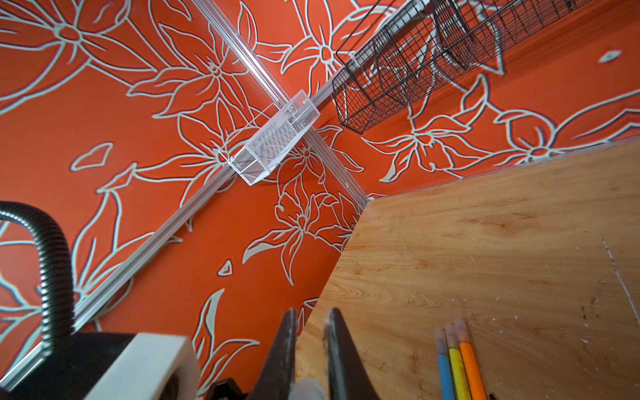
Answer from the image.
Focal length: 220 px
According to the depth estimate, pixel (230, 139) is 0.65 meters from the camera.
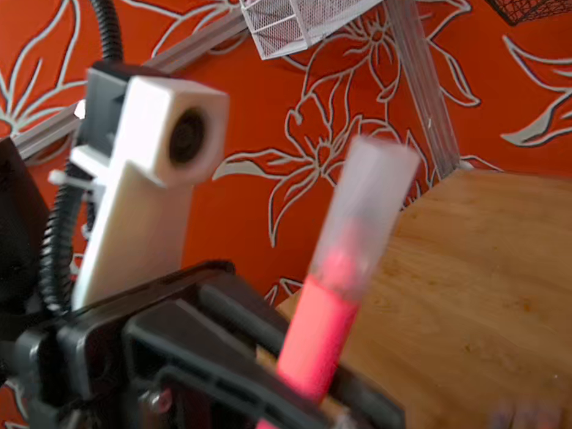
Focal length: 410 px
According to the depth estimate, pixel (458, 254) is 0.66 meters from the camera.
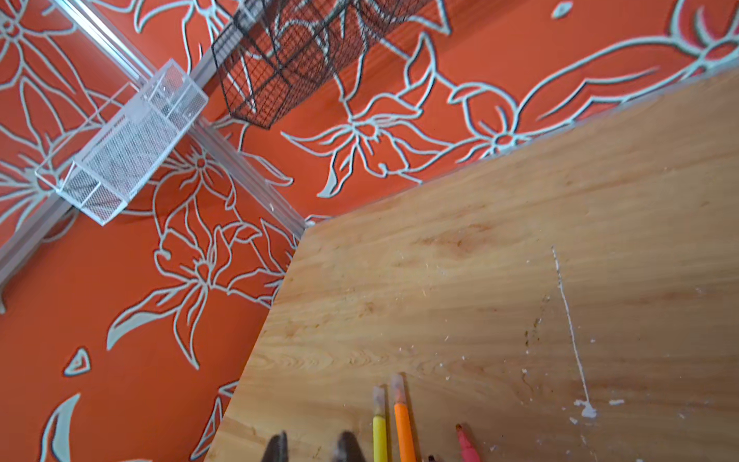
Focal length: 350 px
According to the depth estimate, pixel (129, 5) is 0.58 meters from the camera.
